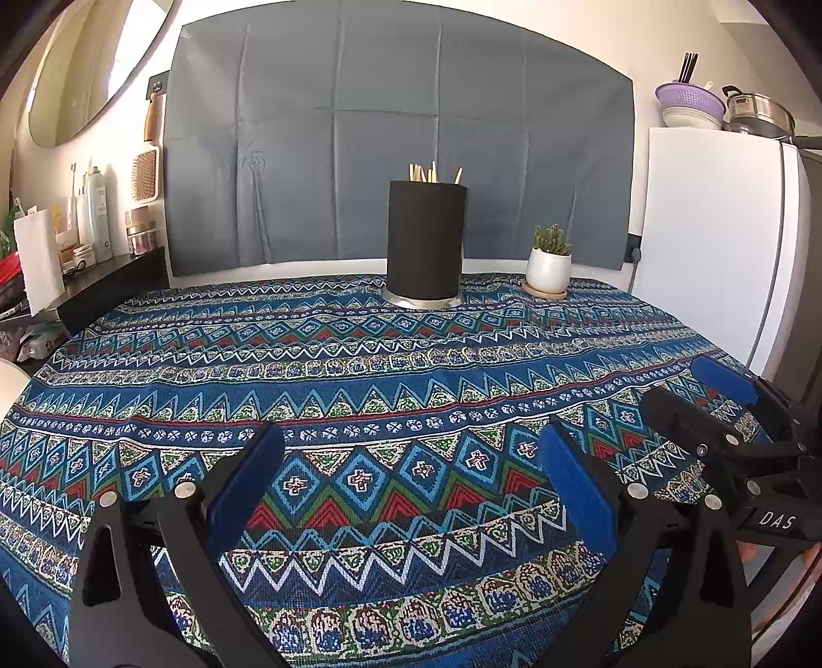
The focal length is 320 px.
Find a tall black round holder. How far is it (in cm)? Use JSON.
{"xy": [426, 214], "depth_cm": 36.7}
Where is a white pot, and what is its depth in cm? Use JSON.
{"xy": [549, 272], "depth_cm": 47.7}
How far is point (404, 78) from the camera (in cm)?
47.9
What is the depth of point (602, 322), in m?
0.408
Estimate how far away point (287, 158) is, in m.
0.511
